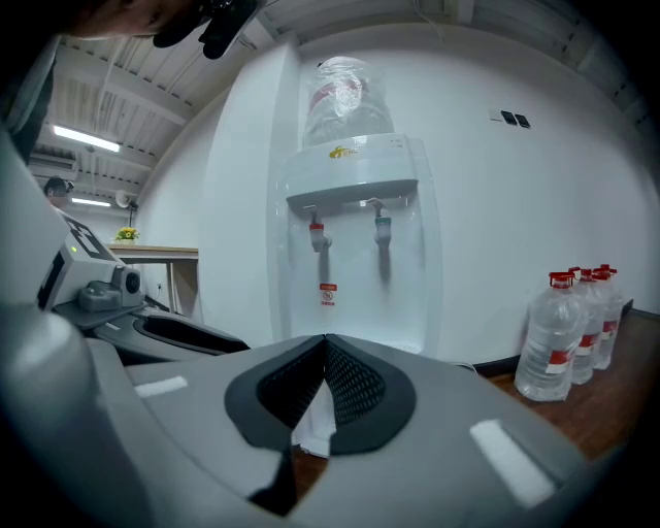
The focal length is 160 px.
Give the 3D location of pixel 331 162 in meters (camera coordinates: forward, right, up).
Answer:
(0.256, 0.003, 0.176)

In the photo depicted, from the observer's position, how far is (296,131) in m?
0.541

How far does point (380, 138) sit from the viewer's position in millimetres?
231

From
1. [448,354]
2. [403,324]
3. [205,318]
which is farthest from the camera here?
[205,318]

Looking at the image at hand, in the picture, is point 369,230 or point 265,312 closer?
point 369,230

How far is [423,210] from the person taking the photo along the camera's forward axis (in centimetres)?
22.3

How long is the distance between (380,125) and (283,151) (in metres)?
0.400

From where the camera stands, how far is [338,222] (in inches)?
11.38

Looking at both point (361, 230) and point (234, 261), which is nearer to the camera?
point (361, 230)

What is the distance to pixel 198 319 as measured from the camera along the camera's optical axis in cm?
109.8

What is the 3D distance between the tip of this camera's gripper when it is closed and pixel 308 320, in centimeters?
20.9

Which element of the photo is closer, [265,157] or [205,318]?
[265,157]

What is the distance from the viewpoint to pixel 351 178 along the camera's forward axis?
0.246 m

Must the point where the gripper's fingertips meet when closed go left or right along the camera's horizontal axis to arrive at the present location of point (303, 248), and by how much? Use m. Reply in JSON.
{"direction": "left", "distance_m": 0.045}

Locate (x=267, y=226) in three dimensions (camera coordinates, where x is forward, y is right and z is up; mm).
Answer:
(531, -225, 118)

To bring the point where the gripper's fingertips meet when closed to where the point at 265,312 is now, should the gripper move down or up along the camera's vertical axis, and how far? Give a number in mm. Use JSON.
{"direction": "down", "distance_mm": 143}

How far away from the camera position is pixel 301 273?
0.304 m

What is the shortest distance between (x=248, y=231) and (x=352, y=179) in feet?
1.567

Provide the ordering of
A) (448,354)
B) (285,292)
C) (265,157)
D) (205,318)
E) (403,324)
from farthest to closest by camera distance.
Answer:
(205,318) > (265,157) > (448,354) > (285,292) > (403,324)

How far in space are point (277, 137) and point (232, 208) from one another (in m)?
0.365

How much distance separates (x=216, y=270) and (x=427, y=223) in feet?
2.621

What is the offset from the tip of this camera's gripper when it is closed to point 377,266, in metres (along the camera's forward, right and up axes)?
(0.161, 0.092, 0.040)

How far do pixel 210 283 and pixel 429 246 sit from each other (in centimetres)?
85.1

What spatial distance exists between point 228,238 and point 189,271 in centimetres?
101.5

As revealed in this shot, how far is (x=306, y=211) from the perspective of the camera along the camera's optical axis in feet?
0.983

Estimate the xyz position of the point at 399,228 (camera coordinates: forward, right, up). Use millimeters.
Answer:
(255, 121, 54)

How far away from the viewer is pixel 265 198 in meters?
0.540
